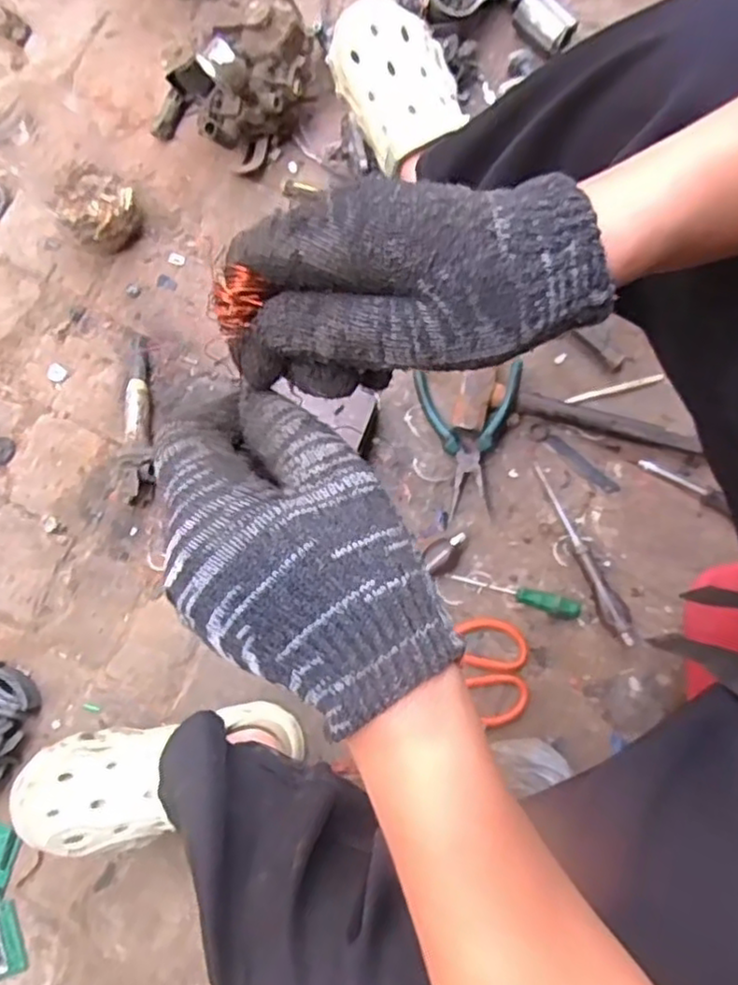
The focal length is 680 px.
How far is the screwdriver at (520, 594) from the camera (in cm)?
74.6
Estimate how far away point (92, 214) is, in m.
0.727
